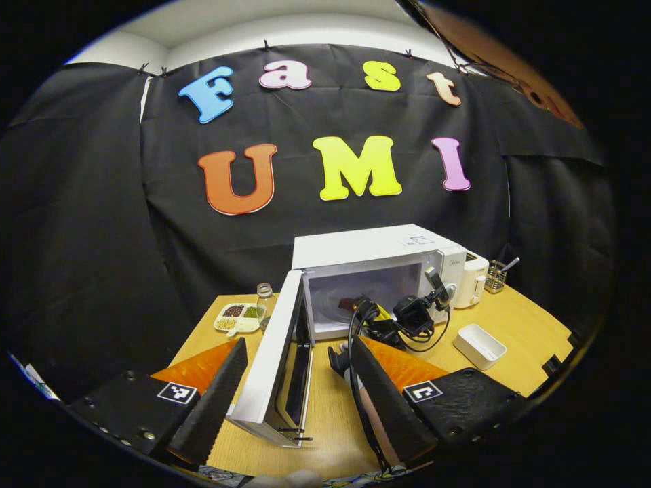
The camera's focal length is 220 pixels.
lens-to-divided dish at x=239, y=317 distance	57 centimetres
distant one of the door at x=271, y=366, the surface at x=334, y=262	the surface at x=334, y=262
lens-to-surface at x=455, y=285 distance	44 centimetres
estimated depth of the surface at x=323, y=169	78 centimetres
less depth (the surface at x=194, y=352 vs the surface at x=396, y=123)	the surface at x=194, y=352
